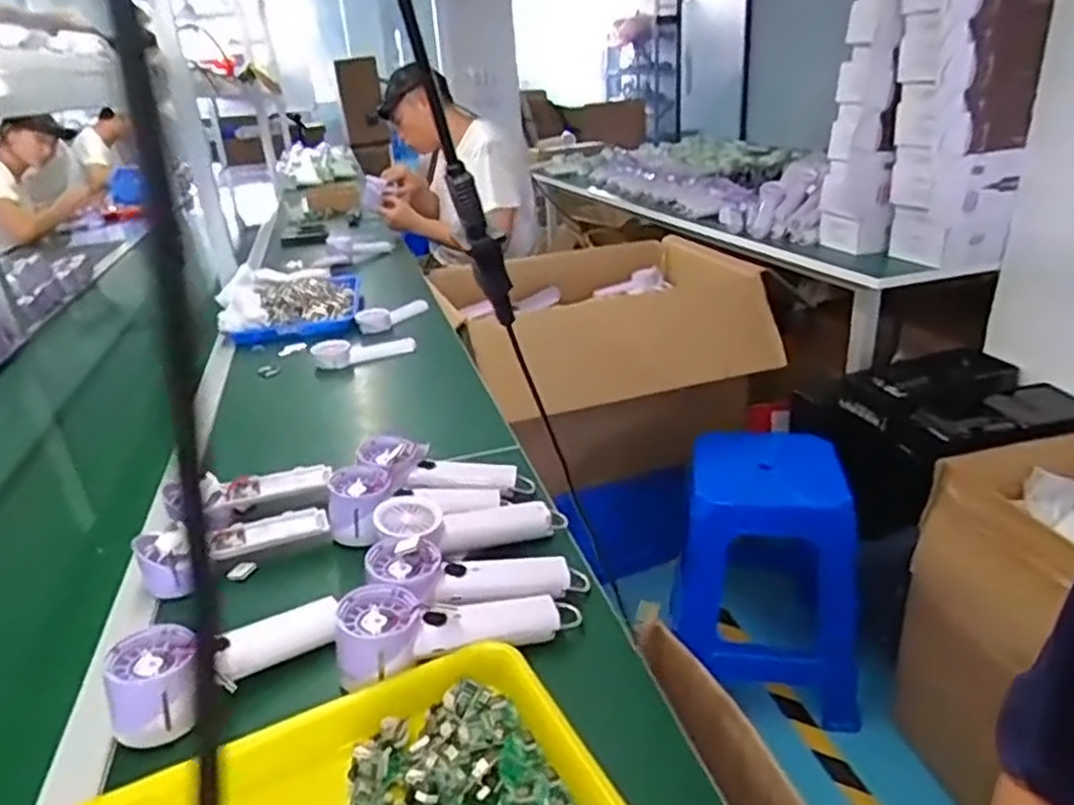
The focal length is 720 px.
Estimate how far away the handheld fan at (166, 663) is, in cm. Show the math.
Edge pixels: (102, 677), (334, 639)
Real span ≈ 18.4 cm
Apparent span = √((334 − 102)² + (677 − 639)²) = 235 px
Depth = focal length × real span / apparent span = 720 × 18.4 / 235 = 56.4 cm
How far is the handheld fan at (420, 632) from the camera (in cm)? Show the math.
Edge pixels: (337, 669), (574, 608)
Real span ≈ 19.8 cm
Apparent span = √((574 − 337)² + (669 − 608)²) = 245 px
Depth = focal length × real span / apparent span = 720 × 19.8 / 245 = 58.2 cm
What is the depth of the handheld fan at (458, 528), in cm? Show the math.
Edge pixels: (373, 514), (565, 524)
Real span ≈ 18.8 cm
Apparent span = √((565 − 373)² + (524 − 514)²) = 192 px
Depth = focal length × real span / apparent span = 720 × 18.8 / 192 = 70.5 cm
